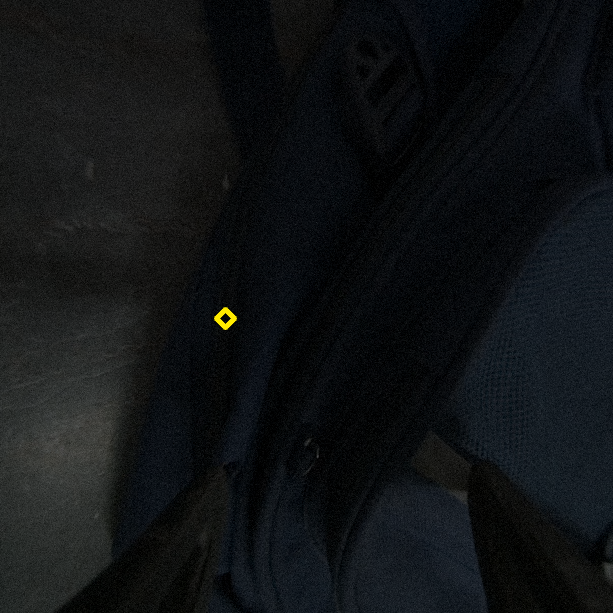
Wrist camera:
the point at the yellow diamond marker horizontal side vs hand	left
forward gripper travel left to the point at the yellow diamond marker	2.8 cm
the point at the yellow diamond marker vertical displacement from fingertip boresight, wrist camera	3.5 cm up
